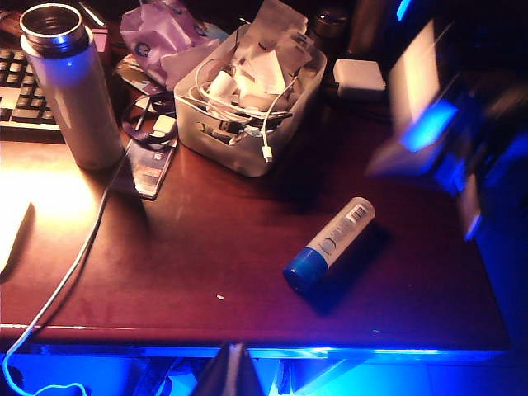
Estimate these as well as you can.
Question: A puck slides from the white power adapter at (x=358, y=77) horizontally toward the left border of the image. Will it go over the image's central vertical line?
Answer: yes

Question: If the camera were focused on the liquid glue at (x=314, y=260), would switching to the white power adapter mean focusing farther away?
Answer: yes

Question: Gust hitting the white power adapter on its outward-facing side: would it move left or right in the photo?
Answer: left

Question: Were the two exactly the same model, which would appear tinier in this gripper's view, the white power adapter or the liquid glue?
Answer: the white power adapter

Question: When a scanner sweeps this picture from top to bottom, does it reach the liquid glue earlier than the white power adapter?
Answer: no

